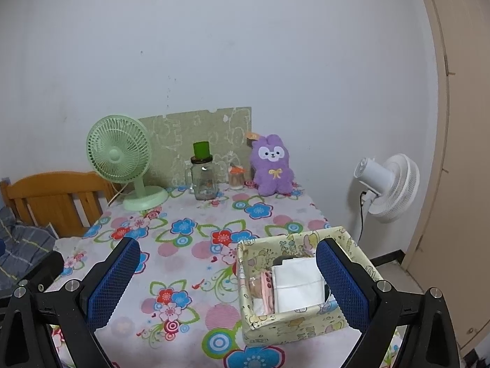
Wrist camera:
The span of the purple plush bunny at column 272, row 166 from edge to edge is 12.4 cm.
Out of the purple plush bunny at column 272, row 166 and the white folded cloth at column 297, row 285, the one further from the camera is the purple plush bunny.
Between the white floor fan at column 388, row 187 and the pale yellow fabric basket at column 285, row 322, the greater distance from the camera belongs to the white floor fan.
